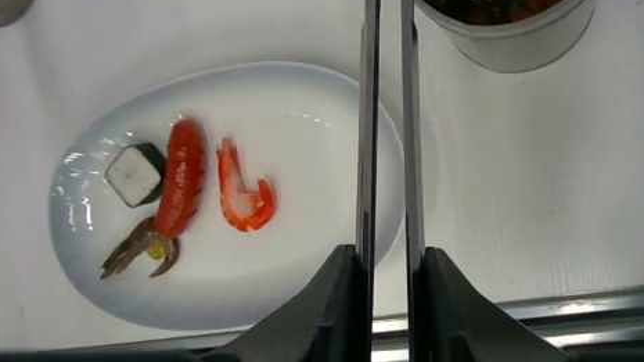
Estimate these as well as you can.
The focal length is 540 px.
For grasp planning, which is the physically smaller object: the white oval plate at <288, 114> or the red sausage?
the red sausage
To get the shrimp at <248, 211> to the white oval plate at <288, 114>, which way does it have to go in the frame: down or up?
up
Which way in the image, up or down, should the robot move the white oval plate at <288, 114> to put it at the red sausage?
down
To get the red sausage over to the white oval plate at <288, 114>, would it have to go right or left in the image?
right
